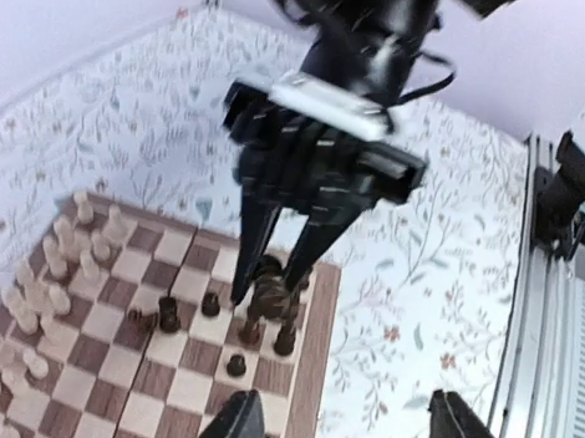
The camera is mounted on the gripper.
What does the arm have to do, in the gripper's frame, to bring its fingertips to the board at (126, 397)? left by 16.4 cm / down by 16.2 cm / forward by 11.0 cm
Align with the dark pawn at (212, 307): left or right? left
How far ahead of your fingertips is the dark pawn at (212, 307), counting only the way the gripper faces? roughly 19.1 cm
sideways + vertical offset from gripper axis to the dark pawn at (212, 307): left by 10.9 cm / down by 13.4 cm
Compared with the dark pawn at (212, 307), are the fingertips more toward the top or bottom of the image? bottom
